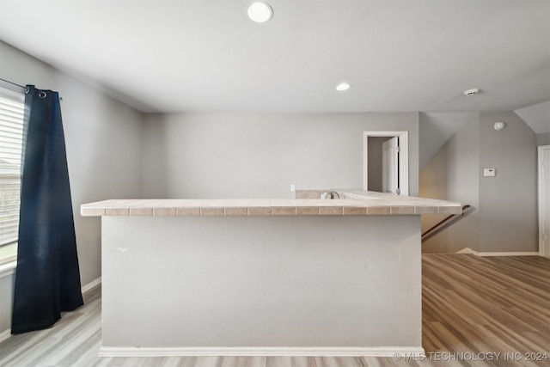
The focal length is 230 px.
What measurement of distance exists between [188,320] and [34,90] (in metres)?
2.25

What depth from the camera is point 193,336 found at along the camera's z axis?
1521 millimetres

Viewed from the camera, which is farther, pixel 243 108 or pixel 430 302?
pixel 243 108

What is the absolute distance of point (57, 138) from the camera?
201cm

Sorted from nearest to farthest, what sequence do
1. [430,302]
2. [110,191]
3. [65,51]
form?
[65,51]
[430,302]
[110,191]

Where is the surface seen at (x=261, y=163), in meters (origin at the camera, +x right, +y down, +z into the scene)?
(-0.22, -0.32, 3.65)

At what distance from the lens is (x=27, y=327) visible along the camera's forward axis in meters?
1.79

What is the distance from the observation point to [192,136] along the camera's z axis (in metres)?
3.64

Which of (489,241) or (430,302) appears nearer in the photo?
(430,302)

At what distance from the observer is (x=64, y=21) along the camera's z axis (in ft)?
4.96

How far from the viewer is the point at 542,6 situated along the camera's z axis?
4.62 feet

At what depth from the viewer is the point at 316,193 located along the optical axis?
11.9 feet

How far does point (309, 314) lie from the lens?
1.52 metres

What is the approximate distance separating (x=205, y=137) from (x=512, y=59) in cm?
364

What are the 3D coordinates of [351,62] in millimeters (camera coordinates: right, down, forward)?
(692, -1090, 2025)

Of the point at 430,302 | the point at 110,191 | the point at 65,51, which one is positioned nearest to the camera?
the point at 65,51

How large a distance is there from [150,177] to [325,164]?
9.26 ft

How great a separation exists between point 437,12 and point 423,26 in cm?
12

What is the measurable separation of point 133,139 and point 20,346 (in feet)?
8.39

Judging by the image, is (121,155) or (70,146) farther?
(121,155)

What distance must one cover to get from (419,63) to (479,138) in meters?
2.63

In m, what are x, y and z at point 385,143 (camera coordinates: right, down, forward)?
(2.02, -0.72, 4.12)

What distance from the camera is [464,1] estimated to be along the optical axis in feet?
4.51
